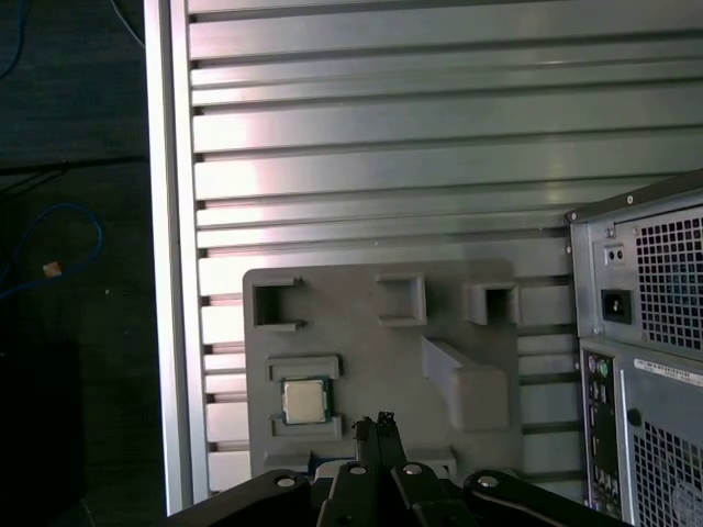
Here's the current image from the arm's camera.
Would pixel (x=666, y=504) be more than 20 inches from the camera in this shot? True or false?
false
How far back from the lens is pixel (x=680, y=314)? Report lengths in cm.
25.3 centimeters
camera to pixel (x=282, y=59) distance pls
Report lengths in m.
0.367 meters
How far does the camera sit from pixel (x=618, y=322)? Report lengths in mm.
311 millimeters
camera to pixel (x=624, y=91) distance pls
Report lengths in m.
0.362 meters
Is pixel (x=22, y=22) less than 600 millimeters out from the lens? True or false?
false
